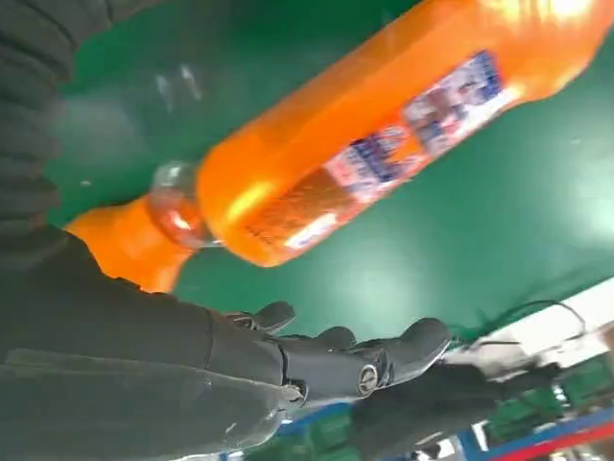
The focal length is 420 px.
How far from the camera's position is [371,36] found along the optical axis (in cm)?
24.3

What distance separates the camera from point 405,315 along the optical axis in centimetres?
57.3

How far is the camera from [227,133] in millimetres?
283

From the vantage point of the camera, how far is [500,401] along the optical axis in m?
0.839

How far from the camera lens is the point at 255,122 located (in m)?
0.252

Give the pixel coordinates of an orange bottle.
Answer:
(367,143)

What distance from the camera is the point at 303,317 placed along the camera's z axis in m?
0.524

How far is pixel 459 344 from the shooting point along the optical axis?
2.333ft
